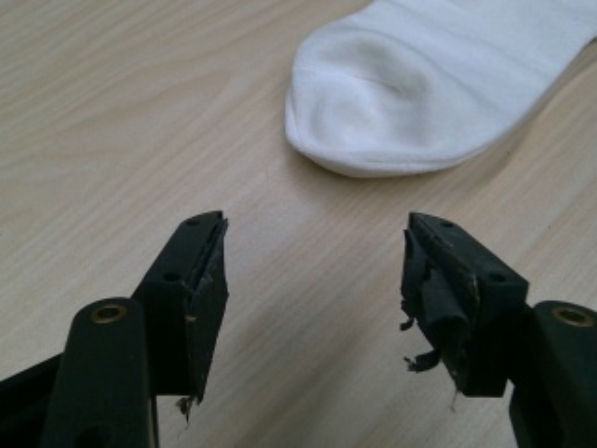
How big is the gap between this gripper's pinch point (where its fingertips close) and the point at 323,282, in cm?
2.3

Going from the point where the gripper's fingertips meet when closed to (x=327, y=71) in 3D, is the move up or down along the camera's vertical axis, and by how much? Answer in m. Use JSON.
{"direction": "up", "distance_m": 0.068}

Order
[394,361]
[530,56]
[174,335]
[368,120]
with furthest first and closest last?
[530,56]
[368,120]
[394,361]
[174,335]

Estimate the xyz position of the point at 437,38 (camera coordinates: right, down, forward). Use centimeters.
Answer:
(6.0, -8.0, 17.6)

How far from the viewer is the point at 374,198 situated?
0.148m

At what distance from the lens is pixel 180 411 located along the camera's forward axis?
115 millimetres

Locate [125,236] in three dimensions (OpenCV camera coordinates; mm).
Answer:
(-61, 4, 139)

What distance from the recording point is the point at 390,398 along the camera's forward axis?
0.389 feet

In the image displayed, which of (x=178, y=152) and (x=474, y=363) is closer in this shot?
(x=474, y=363)

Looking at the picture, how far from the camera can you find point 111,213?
5.63 inches

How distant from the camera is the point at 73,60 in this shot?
17.6 centimetres

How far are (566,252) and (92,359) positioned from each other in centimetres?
14.7

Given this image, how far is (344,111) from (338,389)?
3.79 inches

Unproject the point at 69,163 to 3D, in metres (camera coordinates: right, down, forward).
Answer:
(-0.088, -0.023, 0.152)

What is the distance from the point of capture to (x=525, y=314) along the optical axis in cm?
7.1

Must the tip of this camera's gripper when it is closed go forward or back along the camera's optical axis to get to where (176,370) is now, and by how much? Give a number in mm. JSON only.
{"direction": "back", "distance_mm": 41}

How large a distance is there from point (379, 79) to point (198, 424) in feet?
0.444

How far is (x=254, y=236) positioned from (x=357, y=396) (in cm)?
6.0

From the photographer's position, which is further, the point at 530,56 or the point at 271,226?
the point at 530,56

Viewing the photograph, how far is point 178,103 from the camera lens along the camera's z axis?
0.545 ft

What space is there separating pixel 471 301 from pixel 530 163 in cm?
10.7

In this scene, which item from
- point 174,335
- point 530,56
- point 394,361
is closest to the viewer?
point 174,335

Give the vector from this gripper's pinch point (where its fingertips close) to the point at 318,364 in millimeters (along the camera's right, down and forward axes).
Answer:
(1, 35, 8)

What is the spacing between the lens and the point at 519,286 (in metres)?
0.071

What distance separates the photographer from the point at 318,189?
149 mm

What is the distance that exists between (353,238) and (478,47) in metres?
0.105
